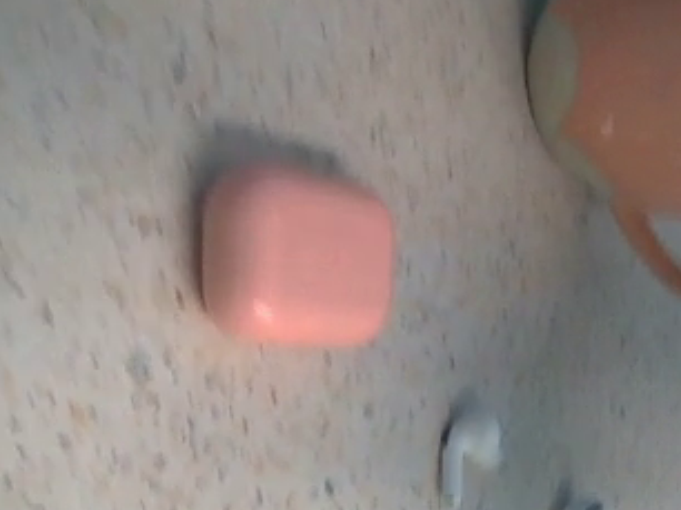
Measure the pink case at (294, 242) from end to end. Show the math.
Real size ~ 4.6 cm
Edge pixels: (294, 159), (294, 346)
Size in the image = 346 - 159 = 187 px
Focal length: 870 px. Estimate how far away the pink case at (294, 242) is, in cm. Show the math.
Depth = focal length * real size / size in the image = 870 * 4.6 / 187 = 21.4 cm
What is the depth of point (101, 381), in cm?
19.1
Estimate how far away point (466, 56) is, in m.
0.298
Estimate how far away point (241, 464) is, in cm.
22.0
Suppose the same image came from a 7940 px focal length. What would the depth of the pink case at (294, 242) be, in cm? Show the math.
Depth = focal length * real size / size in the image = 7940 * 4.6 / 187 = 195.3 cm
